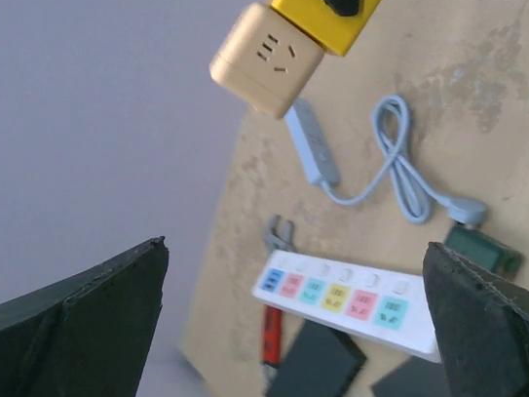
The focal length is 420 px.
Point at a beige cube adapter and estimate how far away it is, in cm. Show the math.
Position in the image: (267, 59)
Endpoints: (228, 35), (303, 85)
Apparent size = √((303 − 228)² + (85 − 35)²) = 90 px
Physical size ≈ 5.7 cm
Depth = focal length × physical size / apparent size = 420 × 5.7 / 90 = 26.6 cm
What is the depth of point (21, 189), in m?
0.62
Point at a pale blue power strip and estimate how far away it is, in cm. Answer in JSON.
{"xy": [416, 194], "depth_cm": 49.2}
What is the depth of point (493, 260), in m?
0.38
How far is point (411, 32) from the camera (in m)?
0.58
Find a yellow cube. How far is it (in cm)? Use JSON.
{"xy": [295, 0], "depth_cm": 25.8}
